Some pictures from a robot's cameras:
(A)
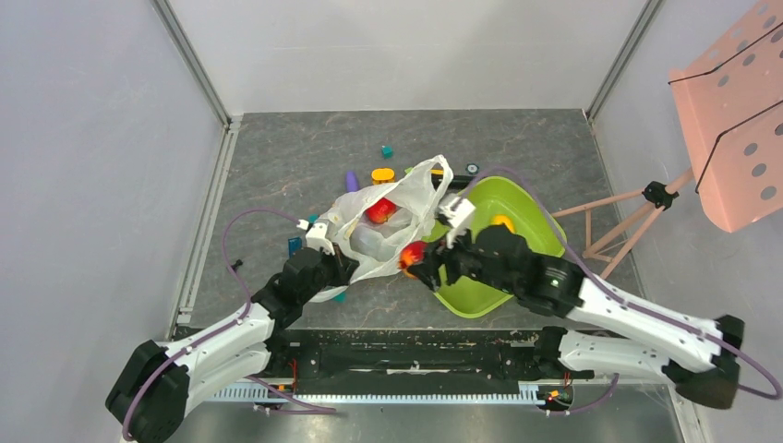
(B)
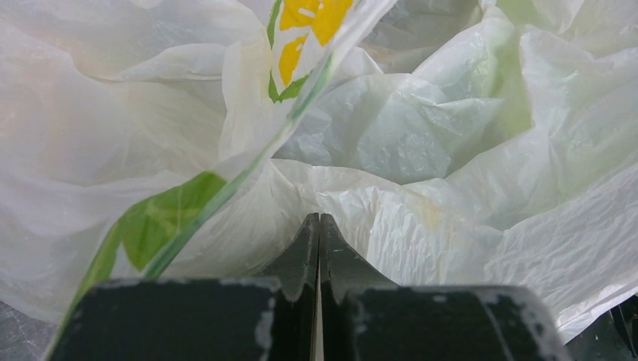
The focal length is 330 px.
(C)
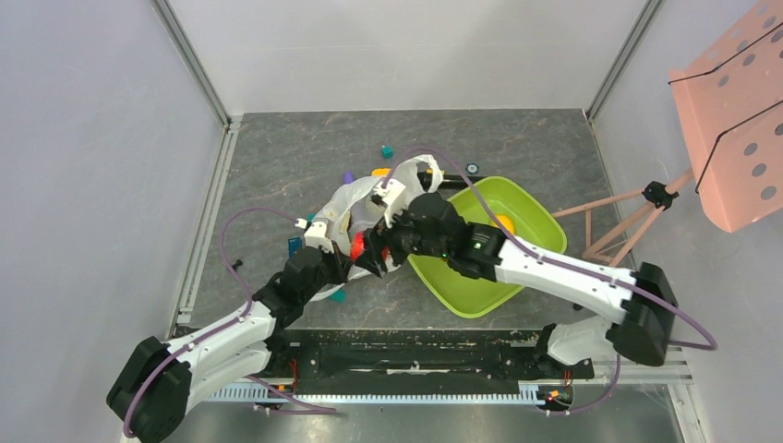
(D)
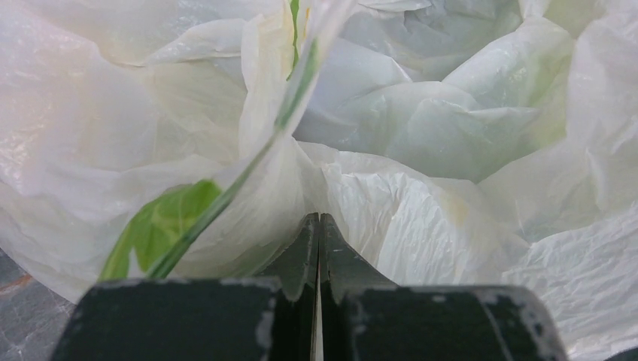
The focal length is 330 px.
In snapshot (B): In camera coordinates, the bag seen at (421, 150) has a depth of 7 inches.
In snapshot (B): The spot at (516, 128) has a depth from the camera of 7 inches.
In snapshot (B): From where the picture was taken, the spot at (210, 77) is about 6 inches away.
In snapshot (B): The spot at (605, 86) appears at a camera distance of 6 inches.
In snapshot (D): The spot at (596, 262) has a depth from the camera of 6 inches.
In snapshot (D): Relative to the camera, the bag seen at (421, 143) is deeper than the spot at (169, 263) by 3 inches.
